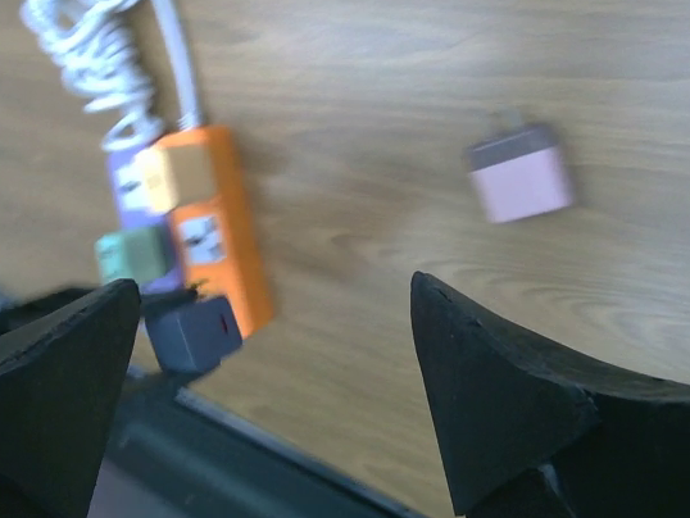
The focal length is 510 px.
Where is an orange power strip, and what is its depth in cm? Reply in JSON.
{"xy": [193, 175], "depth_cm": 33.8}
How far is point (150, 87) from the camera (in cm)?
39.8
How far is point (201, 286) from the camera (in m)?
0.390
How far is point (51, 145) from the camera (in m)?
0.491
